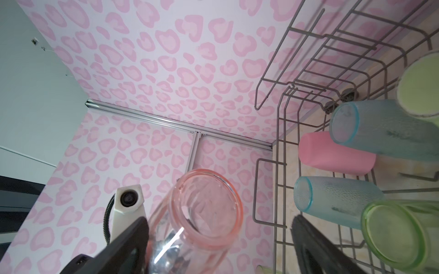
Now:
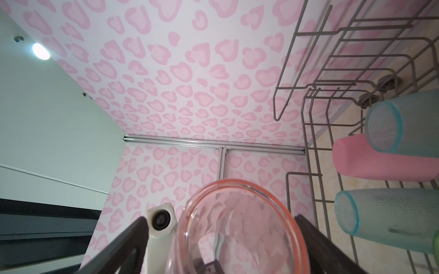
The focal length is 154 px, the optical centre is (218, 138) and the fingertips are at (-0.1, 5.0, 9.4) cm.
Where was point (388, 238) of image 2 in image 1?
[329, 214]
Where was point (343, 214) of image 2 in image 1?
[300, 195]
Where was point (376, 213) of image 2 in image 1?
[325, 195]
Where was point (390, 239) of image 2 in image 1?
[331, 215]
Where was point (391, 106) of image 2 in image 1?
[354, 106]
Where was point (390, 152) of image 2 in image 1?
[345, 145]
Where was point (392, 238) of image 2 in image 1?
[332, 215]
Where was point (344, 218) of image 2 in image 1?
[300, 198]
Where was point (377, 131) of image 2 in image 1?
[338, 126]
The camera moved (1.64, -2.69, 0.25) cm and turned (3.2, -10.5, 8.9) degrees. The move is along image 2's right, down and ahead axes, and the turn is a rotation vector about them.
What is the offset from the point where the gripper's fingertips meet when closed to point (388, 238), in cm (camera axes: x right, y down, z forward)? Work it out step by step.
Match in image 1: (329, 214)
Lens distortion: small
Without the rotation = (329, 214) rotated by (-3.2, 10.5, -8.9) degrees = (398, 216)
Disparity in y = 216 - 238 = -22 px
Pixels from centre = 216 - 138 = 78 px
Depth = (focal length * move down - pixels from centre * move ahead) / disparity = (154 * (-2.69) - 78 * 0.25) / (-22) = (-414.26 - 19.5) / (-22) = -433.76 / (-22) = 19.7 cm
Right of the camera ~ 21.9 cm
Down from the camera ~ 12.1 cm
From the fingertips = (right, down, depth) - fingertips = (21.9, 12.1, 19.7) - (-0.1, 5.0, 9.4) = (22.0, 7.1, 10.3) cm
Between the fingers? no
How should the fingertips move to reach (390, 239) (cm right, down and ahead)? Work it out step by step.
Match in image 1: (331, 215)
Lens distortion: small
Without the rotation = (331, 215) rotated by (-3.2, 10.5, -8.9) degrees = (401, 217)
Disparity in y = 217 - 239 = -22 px
Pixels from centre = 217 - 138 = 79 px
Depth = (focal length * move down - pixels from centre * move ahead) / disparity = (154 * (-2.69) - 79 * 0.25) / (-22) = (-414.26 - 19.75) / (-22) = -434.01 / (-22) = 19.7 cm
Right of the camera ~ 22.2 cm
Down from the camera ~ 12.2 cm
From the fingertips = (right, down, depth) - fingertips = (22.2, 12.2, 19.7) - (-0.1, 5.0, 9.4) = (22.3, 7.2, 10.3) cm
Between the fingers? no
